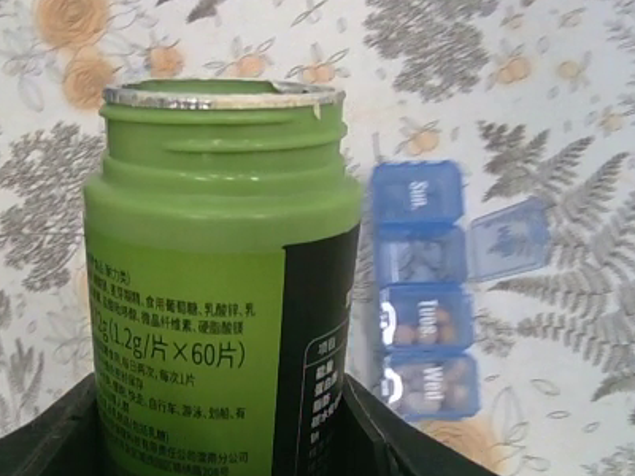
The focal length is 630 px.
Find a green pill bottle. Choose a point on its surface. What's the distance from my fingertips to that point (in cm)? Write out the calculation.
Where the fingertips would meet: at (221, 387), depth: about 14.9 cm
Green pill bottle: at (224, 200), depth: about 9.0 cm
Forward = object depth - fingertip depth = 9.0 - 14.9 = -5.9 cm
Right of the fingertips: about 0.1 cm
Down from the fingertips: about -3.4 cm
Distance = sqrt(forward^2 + right^2 + down^2) = sqrt((-5.9)^2 + 0.1^2 + (-3.4)^2) = 6.8 cm
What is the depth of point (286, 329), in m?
0.10
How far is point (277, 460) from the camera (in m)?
0.11
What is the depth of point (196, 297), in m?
0.09
